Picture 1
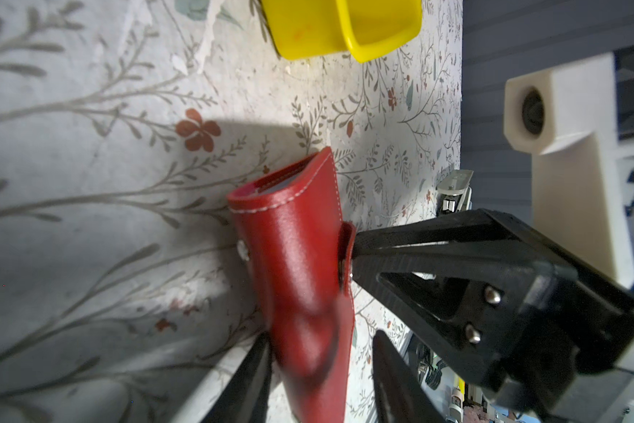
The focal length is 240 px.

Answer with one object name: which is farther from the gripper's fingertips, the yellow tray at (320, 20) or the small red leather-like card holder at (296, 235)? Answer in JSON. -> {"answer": "yellow tray"}
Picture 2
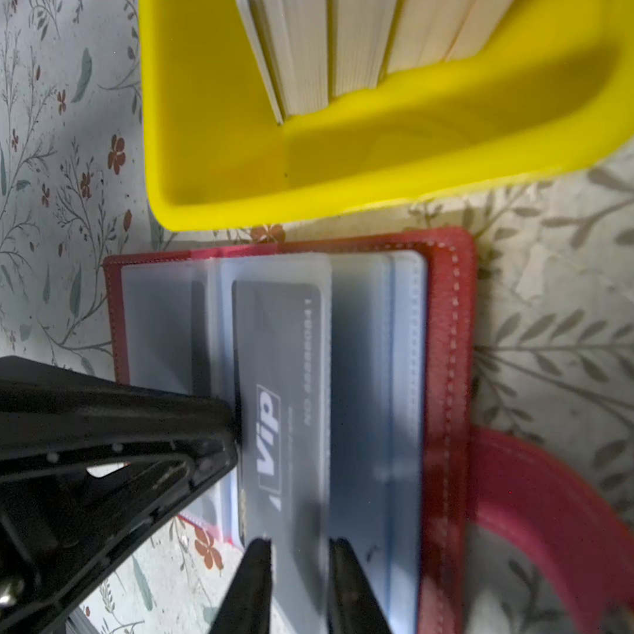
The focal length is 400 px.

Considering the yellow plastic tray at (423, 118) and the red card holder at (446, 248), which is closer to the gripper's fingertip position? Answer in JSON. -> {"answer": "red card holder"}
